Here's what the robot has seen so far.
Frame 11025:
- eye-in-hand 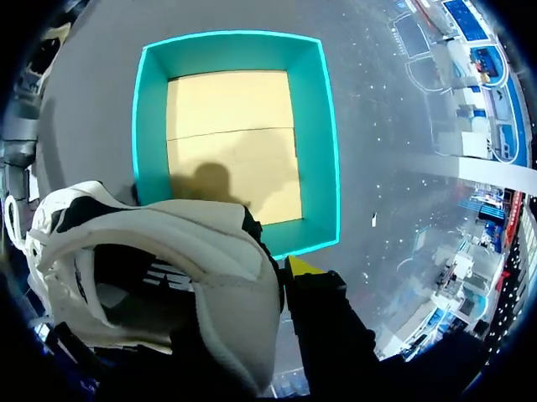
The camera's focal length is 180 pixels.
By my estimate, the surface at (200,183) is 34.4 cm from the camera.
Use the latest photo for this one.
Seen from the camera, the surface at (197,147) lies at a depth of 33.1 cm.
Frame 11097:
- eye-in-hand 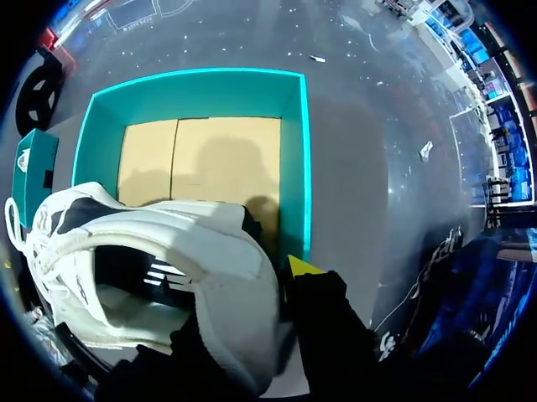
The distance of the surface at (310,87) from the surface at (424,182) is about 137.1 cm.
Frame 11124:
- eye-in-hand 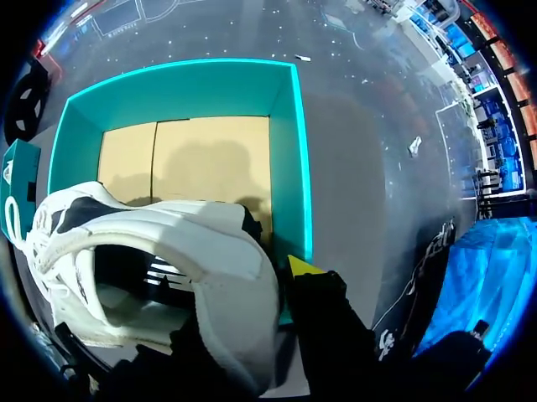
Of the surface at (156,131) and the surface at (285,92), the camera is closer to the surface at (285,92).
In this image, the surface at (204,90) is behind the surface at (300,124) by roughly 3.5 cm.
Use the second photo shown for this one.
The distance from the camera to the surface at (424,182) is 106.3 cm.
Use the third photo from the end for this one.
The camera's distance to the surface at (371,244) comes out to 51.0 cm.
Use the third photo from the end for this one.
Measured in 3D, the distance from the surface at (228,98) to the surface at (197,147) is 12.0 cm.
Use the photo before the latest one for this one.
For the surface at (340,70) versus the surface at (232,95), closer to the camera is the surface at (232,95).
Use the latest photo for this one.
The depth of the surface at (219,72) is 18.0 cm.
